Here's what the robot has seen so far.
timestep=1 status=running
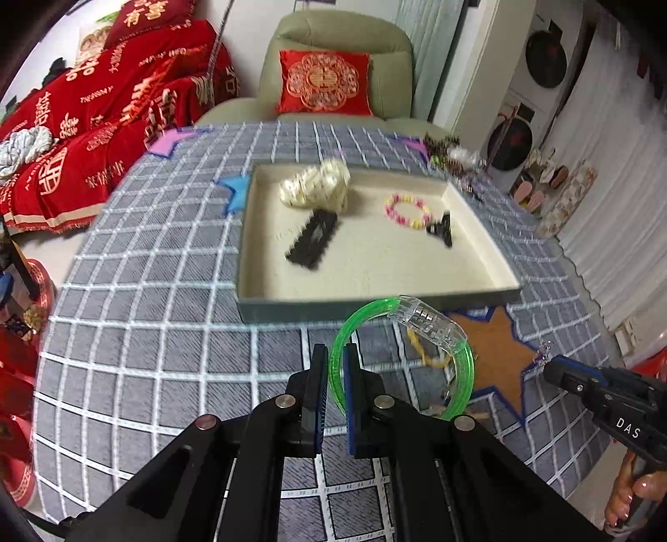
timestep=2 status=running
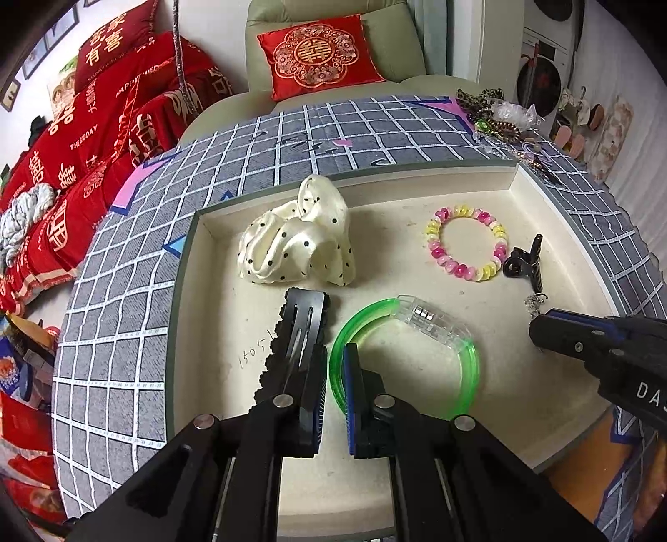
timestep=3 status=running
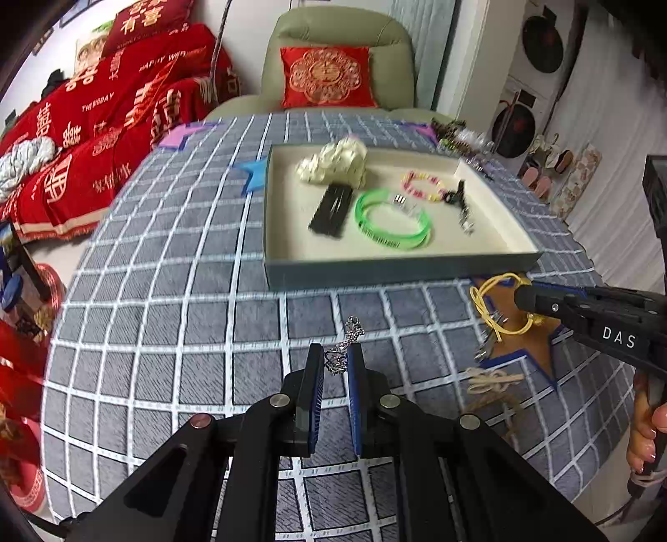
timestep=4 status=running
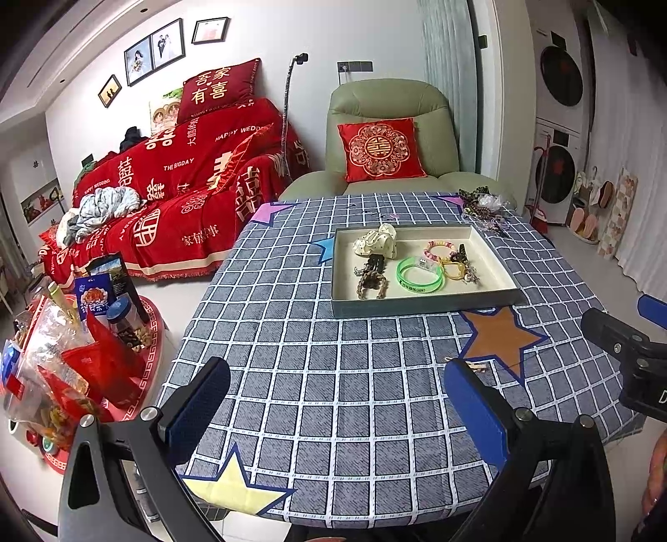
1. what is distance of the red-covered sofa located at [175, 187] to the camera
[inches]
60.8 inches
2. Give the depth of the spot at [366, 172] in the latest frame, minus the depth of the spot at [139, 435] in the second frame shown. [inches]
41.8 inches
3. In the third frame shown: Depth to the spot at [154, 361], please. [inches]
5.8 inches
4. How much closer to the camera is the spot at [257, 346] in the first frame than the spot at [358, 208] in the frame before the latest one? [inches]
2.2 inches
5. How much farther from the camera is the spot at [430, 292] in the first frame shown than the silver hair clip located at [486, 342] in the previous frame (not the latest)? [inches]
2.6 inches
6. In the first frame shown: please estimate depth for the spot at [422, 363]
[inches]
7.8 inches
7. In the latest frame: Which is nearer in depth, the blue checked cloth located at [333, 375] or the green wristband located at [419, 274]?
The blue checked cloth
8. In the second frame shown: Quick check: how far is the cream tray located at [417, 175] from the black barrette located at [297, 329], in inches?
5.7 inches
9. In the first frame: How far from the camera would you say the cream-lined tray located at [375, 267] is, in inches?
9.8 inches
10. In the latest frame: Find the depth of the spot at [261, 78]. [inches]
54.2 inches
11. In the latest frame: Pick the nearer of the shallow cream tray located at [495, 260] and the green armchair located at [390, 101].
The shallow cream tray
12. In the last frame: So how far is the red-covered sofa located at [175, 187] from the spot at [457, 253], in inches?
75.9 inches
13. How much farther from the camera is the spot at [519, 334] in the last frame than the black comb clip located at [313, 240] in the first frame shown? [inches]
1.9 inches
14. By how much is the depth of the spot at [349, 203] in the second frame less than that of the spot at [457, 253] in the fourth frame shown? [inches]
8.9 inches
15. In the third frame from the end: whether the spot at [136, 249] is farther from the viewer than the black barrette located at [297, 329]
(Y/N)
Y
